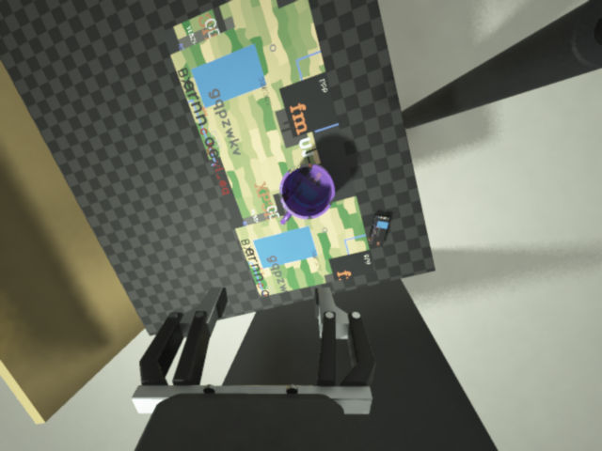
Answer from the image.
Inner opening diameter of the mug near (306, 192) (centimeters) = 7.2
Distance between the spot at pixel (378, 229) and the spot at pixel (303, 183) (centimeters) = 15.2
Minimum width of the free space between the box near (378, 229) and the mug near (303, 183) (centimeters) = 8.3
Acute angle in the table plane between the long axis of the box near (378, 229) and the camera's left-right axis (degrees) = 82
